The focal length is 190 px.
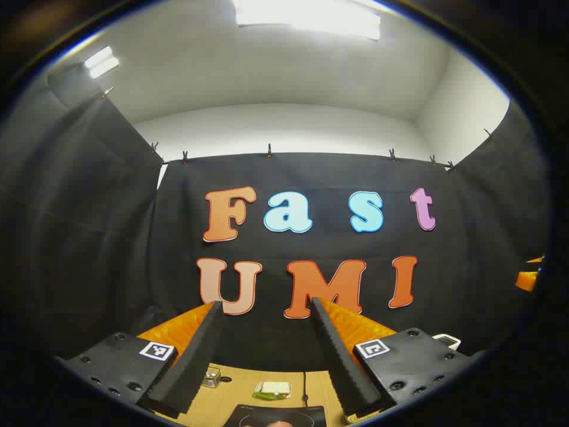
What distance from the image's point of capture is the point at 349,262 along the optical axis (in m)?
0.729

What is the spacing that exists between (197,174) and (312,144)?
1.337 metres

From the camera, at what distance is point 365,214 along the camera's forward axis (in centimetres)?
79.6

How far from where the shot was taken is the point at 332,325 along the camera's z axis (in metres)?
0.095

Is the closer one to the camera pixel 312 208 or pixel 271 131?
pixel 312 208

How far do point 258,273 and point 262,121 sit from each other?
1.920 metres

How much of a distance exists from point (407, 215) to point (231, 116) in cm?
218.0

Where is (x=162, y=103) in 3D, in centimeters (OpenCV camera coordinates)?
(-155.7, -169.5, 172.3)

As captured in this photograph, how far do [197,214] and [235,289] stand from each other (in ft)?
1.383

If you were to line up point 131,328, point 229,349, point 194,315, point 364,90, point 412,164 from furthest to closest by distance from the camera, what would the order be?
1. point 364,90
2. point 412,164
3. point 229,349
4. point 131,328
5. point 194,315

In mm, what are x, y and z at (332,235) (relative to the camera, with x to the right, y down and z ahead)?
(204, 105, 772)

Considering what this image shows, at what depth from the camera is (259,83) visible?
1705 millimetres

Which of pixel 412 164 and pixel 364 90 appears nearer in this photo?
pixel 412 164

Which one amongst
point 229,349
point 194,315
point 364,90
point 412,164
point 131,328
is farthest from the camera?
point 364,90

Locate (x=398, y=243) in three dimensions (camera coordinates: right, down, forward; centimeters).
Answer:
(53.1, 15.3, 75.9)

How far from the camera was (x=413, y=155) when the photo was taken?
189.9 centimetres

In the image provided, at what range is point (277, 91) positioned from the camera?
1.854 metres

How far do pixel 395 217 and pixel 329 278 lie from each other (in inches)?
17.77

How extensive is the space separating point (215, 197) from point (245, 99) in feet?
6.404

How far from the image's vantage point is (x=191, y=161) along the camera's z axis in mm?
963

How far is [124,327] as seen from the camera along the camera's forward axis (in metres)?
0.402

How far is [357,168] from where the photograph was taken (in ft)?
2.971

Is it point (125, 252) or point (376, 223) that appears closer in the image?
point (125, 252)
